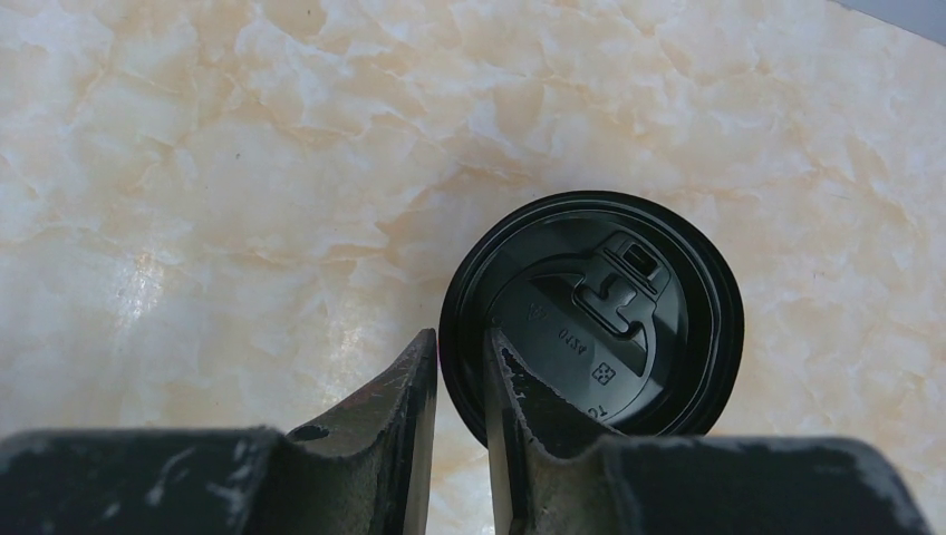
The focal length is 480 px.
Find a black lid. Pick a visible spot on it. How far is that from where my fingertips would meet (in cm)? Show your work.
Where the fingertips would meet: at (460, 337), depth ≈ 14.9 cm
Black lid: at (599, 279), depth ≈ 16.2 cm
Ahead = object depth − fingertip depth = 16.2 − 14.9 = 1.3 cm
Right of the fingertips ≈ 4.6 cm
Down from the fingertips ≈ -1.8 cm
Straight-line distance = √(ahead² + right² + down²) = √(1.3² + 4.6² + (-1.8)²) = 5.1 cm
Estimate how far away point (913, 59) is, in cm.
22.4
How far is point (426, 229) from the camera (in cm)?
19.9
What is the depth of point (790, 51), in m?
0.217
